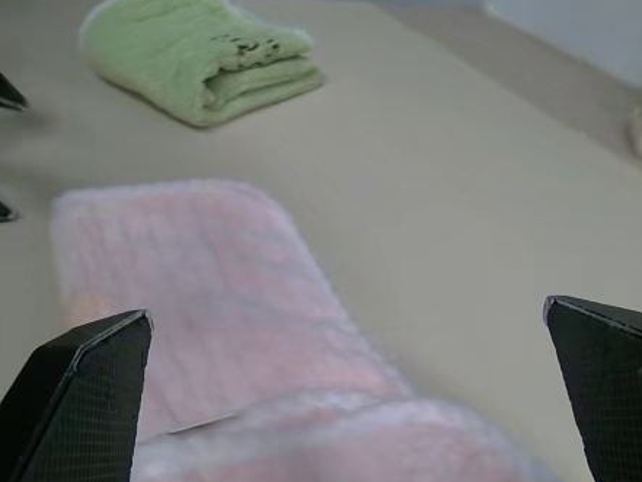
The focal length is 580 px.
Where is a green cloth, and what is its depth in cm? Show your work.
Location: (176, 45)
Edge pixels: (94, 9), (288, 97)
Apparent size = √((288 - 94)² + (97 - 9)²) = 213 px
True size ≈ 15.5 cm
Distance = focal length × true size / apparent size = 580 × 15.5 / 213 = 42.2 cm
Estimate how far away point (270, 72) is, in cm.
43.8
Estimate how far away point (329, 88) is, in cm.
49.6
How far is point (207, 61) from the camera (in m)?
0.40
